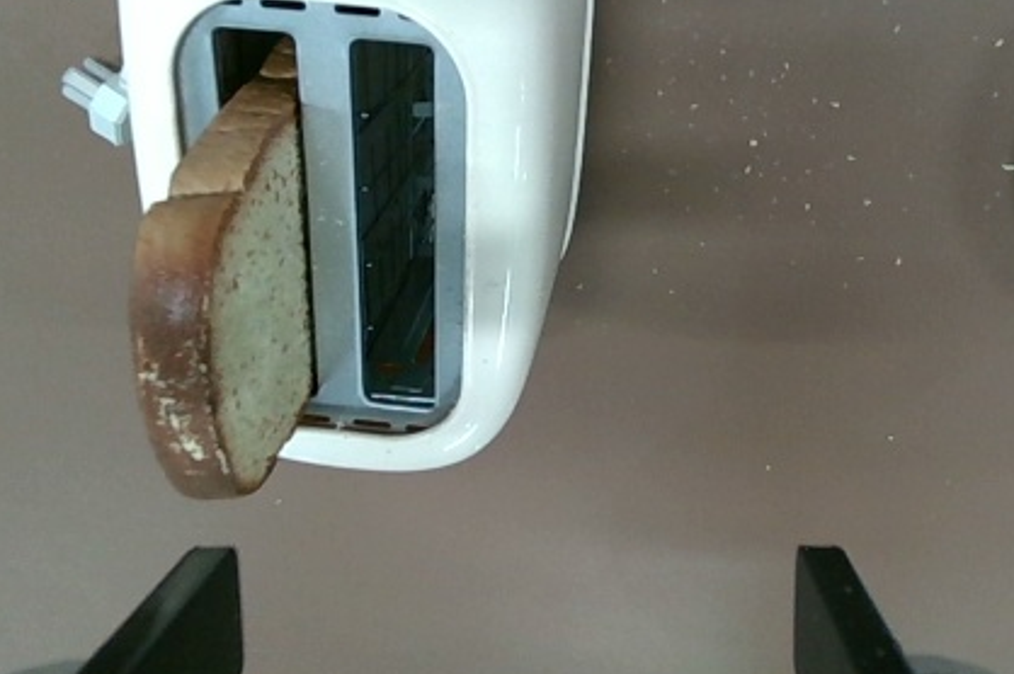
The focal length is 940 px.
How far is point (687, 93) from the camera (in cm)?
43.2
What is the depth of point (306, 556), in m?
0.575
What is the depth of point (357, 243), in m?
0.301
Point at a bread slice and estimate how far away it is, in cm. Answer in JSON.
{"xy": [219, 275], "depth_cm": 23.3}
